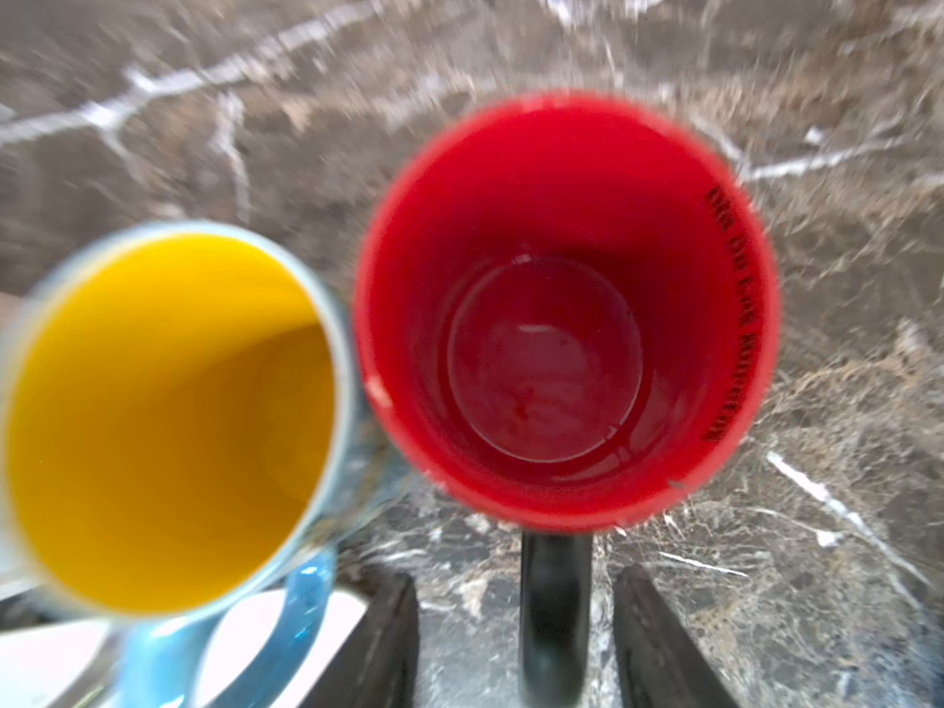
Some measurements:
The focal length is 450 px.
how far ahead of the gripper tips is the mug near (497, 333) along its axis
1: 40cm
2: 23cm
3: 13cm
4: 7cm
3

